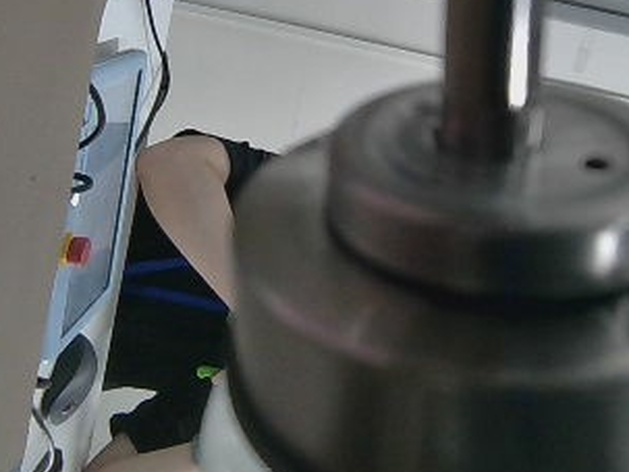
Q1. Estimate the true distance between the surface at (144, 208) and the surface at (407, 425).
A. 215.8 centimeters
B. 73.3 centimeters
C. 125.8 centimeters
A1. C

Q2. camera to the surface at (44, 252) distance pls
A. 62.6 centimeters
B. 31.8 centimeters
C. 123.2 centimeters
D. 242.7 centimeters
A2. A

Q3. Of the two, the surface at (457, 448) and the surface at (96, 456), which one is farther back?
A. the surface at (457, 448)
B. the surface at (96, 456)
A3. B

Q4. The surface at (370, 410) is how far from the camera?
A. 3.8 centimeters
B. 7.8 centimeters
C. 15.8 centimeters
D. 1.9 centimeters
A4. C

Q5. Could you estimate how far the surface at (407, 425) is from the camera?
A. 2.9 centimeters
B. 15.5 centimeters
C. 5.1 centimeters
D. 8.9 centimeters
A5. B

